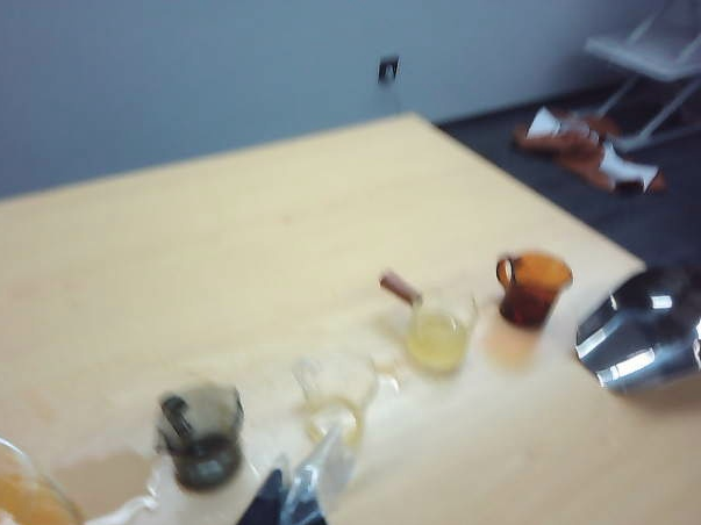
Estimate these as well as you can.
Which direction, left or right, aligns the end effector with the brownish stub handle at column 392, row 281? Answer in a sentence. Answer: With respect to the fingers, the brownish stub handle at column 392, row 281 is located on the right.
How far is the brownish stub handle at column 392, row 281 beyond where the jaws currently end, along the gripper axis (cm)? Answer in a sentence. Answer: Only counting the approach direction, the brownish stub handle at column 392, row 281 is forward of the fingertip plane by 38.9 centimeters.
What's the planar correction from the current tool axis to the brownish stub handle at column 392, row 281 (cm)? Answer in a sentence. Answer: The in-plane displacement from the gripper axis to the brownish stub handle at column 392, row 281 amounts to 5.8 centimeters to the right and 17.3 centimeters down.
